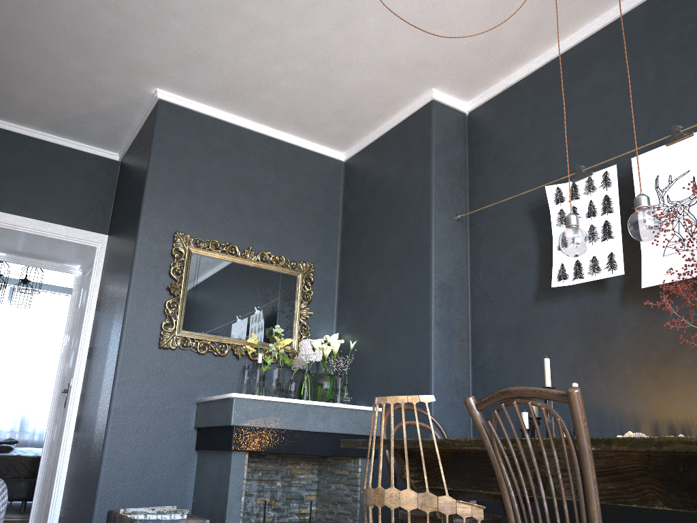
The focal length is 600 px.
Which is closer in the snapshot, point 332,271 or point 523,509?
point 523,509

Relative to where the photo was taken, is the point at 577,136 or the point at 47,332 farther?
the point at 47,332

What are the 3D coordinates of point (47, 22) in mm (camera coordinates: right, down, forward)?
(-1755, -1446, 3517)

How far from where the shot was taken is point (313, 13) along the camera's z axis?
3.35 m

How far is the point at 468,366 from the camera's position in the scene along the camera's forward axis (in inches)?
142

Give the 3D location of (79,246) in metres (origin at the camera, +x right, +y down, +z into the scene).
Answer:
(-2.22, -0.20, 4.98)

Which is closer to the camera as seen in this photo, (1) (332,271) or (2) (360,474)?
(2) (360,474)

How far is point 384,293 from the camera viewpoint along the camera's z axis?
402 cm

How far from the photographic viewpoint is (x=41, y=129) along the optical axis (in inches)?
185

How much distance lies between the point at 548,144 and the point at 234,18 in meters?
1.92

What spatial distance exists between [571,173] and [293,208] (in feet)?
6.71

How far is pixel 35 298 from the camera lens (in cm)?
861

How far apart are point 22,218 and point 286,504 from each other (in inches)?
112

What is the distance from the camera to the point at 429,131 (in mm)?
3952

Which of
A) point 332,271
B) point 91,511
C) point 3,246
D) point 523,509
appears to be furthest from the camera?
point 3,246

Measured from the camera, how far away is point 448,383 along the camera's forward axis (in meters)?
3.50

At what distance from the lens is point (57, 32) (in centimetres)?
359

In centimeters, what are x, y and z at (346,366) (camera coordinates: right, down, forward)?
(-1, 67, 424)

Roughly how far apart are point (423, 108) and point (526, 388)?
306 cm

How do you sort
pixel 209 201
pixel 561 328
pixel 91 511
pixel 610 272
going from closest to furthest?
1. pixel 610 272
2. pixel 561 328
3. pixel 91 511
4. pixel 209 201

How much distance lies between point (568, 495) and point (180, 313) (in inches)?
107

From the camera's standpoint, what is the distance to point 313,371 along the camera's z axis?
4043 millimetres

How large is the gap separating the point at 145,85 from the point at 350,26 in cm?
153
